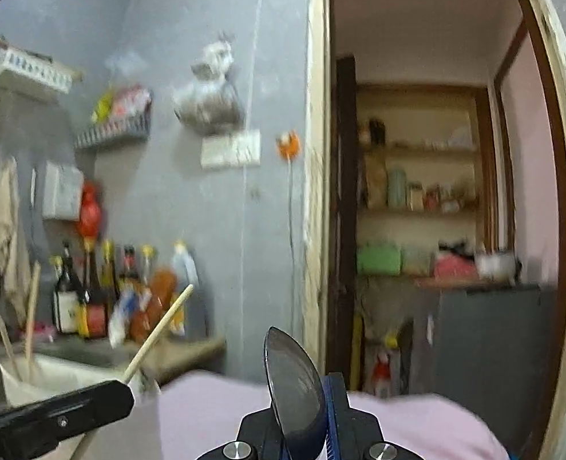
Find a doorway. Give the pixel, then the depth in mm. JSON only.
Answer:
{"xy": [427, 195], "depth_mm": 2009}

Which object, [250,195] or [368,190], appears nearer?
[250,195]

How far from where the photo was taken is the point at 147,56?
3.531 ft

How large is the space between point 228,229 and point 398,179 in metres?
1.457

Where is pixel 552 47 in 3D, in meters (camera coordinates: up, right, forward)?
(0.594, 0.767, 0.711)

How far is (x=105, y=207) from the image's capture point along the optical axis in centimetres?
106.8

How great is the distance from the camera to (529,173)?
1.372 meters

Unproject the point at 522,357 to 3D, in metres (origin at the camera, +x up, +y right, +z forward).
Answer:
(-0.416, 0.846, 0.971)

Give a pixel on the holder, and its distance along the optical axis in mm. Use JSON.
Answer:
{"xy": [38, 379], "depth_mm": 259}

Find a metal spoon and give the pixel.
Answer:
(293, 379)

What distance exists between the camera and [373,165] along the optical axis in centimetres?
212.8

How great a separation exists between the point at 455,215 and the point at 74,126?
2.017 meters

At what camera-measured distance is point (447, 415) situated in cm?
36.9

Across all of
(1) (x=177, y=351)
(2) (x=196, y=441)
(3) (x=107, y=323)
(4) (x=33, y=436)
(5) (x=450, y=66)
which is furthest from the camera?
(5) (x=450, y=66)

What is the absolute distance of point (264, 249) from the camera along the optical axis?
0.885 m

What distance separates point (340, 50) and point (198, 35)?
4.575 feet

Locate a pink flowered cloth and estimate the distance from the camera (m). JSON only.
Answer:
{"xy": [204, 413], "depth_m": 0.430}

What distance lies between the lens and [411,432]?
1.149 feet

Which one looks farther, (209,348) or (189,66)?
(189,66)

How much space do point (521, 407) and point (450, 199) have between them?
1.324 metres

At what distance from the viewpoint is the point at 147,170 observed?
40.05 inches
